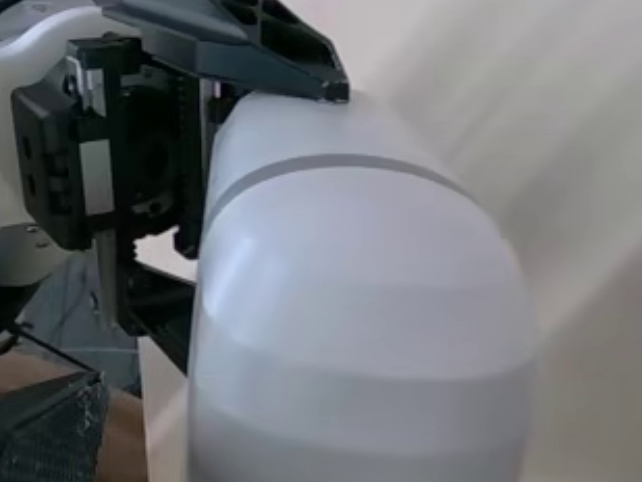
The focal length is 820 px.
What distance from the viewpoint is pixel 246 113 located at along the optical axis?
0.157 m

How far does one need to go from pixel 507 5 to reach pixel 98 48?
225mm

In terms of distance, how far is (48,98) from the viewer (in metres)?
0.201

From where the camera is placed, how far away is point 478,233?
0.107 metres

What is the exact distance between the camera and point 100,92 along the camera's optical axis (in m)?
0.196

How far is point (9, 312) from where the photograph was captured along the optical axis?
1.147 ft

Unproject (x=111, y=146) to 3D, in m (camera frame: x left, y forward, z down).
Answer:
(0.052, 0.202, -0.023)

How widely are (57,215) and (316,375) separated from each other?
0.437ft

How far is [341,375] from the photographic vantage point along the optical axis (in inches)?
3.52

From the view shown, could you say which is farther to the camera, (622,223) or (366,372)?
(622,223)

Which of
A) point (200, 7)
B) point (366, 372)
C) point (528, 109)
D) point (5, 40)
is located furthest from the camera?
point (528, 109)

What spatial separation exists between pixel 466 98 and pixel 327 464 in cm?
28.5

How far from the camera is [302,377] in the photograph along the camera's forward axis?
0.295 feet

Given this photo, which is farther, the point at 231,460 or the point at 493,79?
the point at 493,79

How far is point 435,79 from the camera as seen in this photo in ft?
1.259

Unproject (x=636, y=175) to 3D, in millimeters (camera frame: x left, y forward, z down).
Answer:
(-97, 255, -20)

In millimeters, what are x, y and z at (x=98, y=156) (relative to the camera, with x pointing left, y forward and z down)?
(54, 201, -20)

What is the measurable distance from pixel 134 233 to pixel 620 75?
6.86 inches

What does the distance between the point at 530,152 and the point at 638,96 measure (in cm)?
4.3

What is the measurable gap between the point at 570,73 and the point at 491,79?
0.148ft

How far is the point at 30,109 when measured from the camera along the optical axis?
0.200m

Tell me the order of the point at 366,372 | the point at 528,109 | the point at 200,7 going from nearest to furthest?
1. the point at 366,372
2. the point at 200,7
3. the point at 528,109

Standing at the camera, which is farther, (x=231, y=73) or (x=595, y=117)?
(x=595, y=117)
